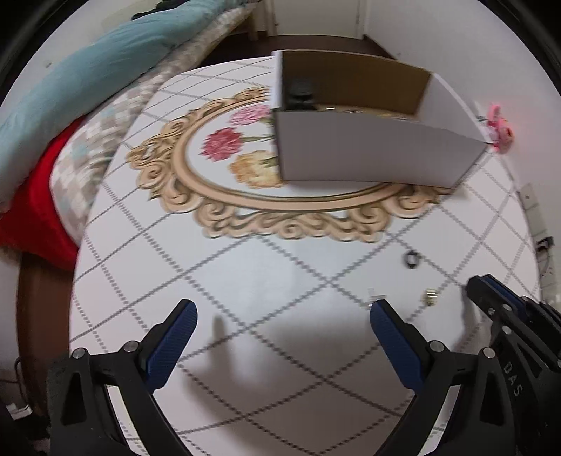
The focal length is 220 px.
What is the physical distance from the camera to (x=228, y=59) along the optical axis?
1.156 metres

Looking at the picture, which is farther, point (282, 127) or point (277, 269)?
point (277, 269)

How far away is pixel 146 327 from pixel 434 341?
0.183 metres

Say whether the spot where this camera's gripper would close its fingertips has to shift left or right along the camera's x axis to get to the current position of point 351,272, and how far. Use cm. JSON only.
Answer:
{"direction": "right", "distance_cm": 4.7}

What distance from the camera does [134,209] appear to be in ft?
0.560

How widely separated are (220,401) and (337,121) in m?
0.195

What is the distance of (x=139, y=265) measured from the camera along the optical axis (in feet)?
0.493

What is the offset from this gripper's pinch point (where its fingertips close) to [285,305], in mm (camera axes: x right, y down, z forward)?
(2, 9, 5)

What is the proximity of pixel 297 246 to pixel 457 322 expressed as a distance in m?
0.146

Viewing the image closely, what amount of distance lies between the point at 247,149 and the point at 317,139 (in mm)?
84

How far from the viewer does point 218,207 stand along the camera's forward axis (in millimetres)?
165

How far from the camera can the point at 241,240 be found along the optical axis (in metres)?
0.153

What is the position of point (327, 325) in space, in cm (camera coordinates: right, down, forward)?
(2.9, 5.6, 12.9)

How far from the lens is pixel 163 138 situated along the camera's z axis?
20.6cm

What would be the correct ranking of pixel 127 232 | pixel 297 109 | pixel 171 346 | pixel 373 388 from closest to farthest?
1. pixel 171 346
2. pixel 373 388
3. pixel 297 109
4. pixel 127 232

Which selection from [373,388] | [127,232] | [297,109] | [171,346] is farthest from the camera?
[127,232]

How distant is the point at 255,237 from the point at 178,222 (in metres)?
0.068

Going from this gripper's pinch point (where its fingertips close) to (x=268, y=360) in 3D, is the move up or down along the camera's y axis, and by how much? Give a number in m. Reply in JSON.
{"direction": "down", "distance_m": 0.044}

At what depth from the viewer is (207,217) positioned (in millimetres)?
162

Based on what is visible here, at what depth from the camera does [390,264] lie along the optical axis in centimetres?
14.1

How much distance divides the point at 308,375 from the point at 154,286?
0.129 meters

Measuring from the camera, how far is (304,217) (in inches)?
6.20

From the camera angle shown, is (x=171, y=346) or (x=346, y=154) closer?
(x=171, y=346)

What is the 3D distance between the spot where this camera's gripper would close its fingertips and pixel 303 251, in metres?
0.034

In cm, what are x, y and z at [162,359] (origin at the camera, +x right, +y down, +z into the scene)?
(-4.8, 4.8, 6.6)

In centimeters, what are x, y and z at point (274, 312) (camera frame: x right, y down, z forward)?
(-0.5, 4.8, 13.4)

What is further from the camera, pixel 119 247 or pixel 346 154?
pixel 119 247
